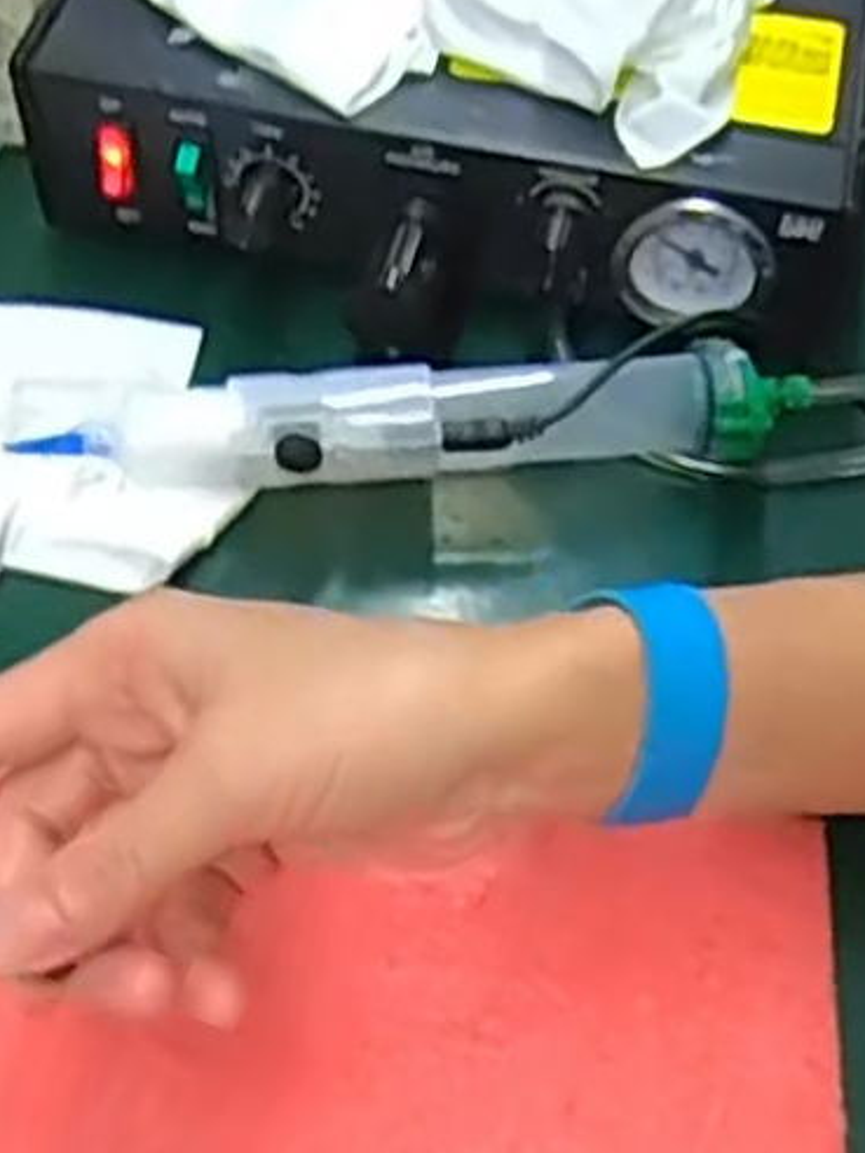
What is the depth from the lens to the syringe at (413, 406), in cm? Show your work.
Opposite edges: (14, 441), (813, 396)
Real size parallel to the image plane ≈ 21.3 cm
Size in the image = √((813 − 14)² + (441 − 396)²) = 800 px
Focal length ≈ 1610 px
Depth = focal length × real size ÷ size in the image = 1610 × 21.3 ÷ 800 = 42.9 cm
